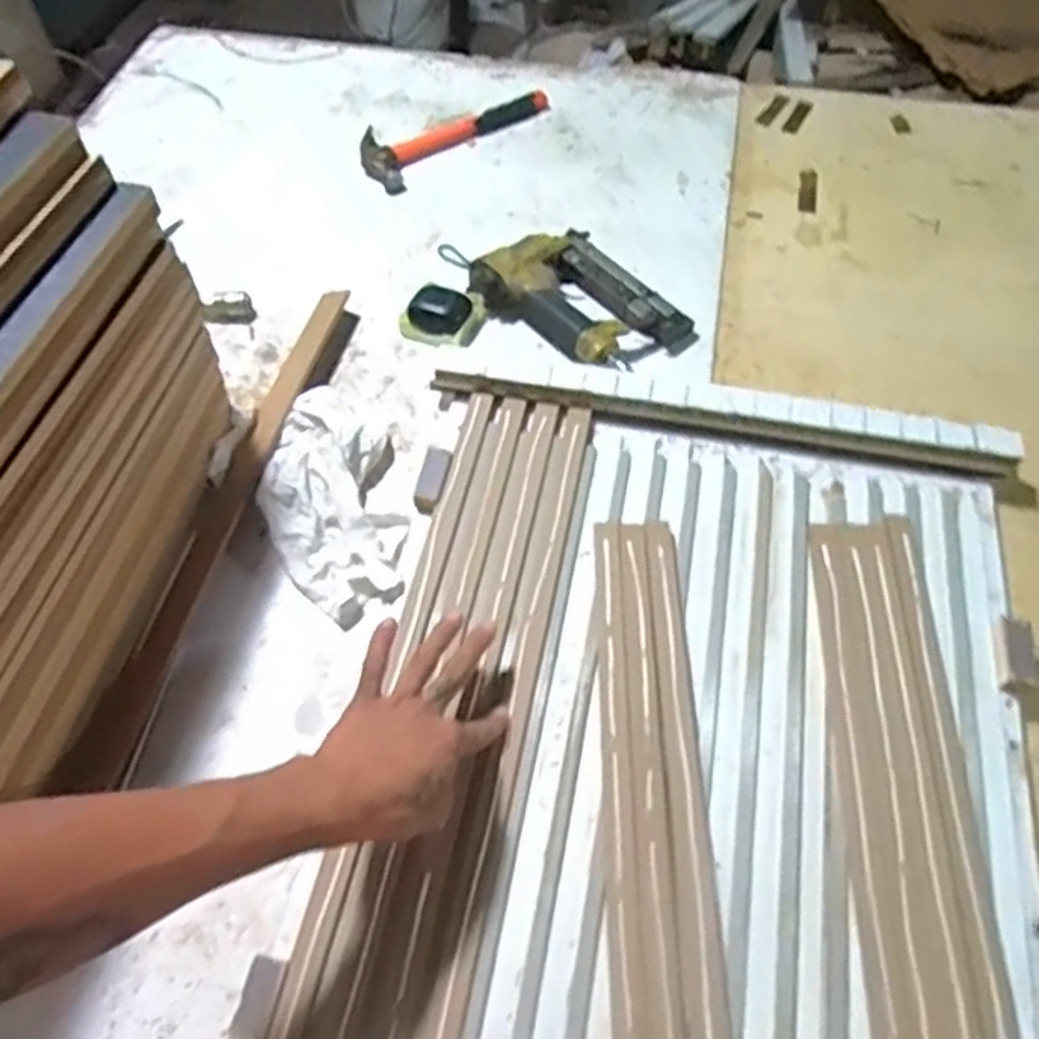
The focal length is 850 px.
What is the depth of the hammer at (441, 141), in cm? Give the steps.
Edge pixels: (360, 150), (549, 109)
Physical size parallel to the image plane ≈ 23.9 cm
Apparent size = √((549 - 360)² + (150 - 109)²) = 193 px
Distance from the camera = focal length × physical size / apparent size = 850 × 23.9 / 193 = 105.3 cm
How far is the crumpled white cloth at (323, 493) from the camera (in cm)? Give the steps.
Edge pixels: (304, 392), (355, 624)
Physical size parallel to the image plane ≈ 20.4 cm
Apparent size = √((355 - 304)² + (624 - 392)²) = 238 px
Distance from the camera = focal length × physical size / apparent size = 850 × 20.4 / 238 = 72.9 cm
